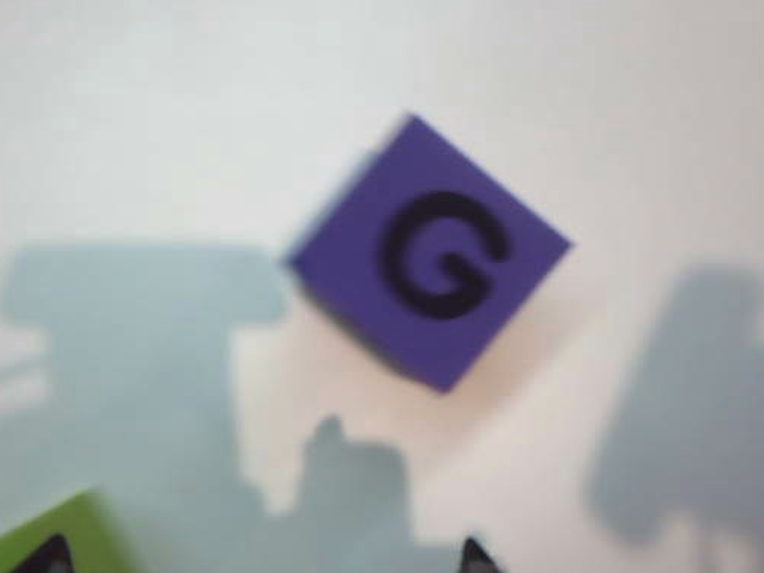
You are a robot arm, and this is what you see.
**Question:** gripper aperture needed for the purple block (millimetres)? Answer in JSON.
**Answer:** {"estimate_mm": 45}

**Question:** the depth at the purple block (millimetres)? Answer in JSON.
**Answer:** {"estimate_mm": 152}

